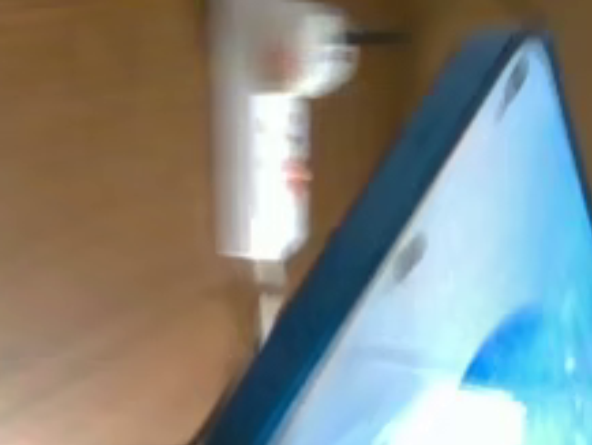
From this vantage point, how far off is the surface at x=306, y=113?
around 643 millimetres
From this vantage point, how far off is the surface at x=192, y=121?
around 494 millimetres
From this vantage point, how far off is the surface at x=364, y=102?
around 751 millimetres
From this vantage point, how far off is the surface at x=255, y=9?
around 510 millimetres
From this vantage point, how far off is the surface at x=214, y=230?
around 525 millimetres
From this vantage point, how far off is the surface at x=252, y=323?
around 588 millimetres
